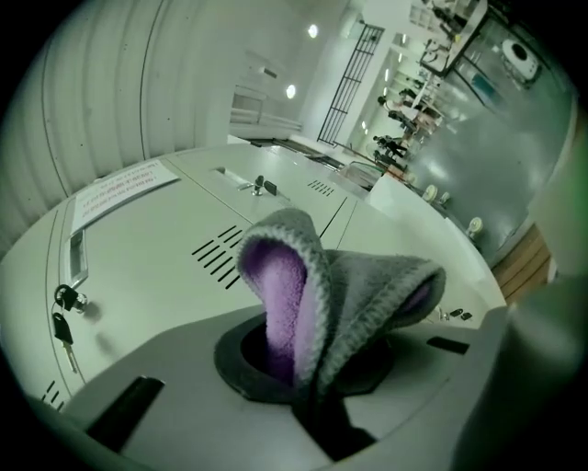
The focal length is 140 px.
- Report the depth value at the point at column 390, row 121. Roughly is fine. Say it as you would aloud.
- four hundred centimetres
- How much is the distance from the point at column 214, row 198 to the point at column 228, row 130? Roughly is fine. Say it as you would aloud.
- one hundred forty-two centimetres
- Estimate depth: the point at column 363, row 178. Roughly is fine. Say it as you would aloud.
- two hundred one centimetres
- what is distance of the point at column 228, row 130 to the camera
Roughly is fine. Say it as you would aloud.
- one hundred nine centimetres
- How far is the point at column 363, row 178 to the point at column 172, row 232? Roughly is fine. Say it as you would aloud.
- two hundred forty centimetres
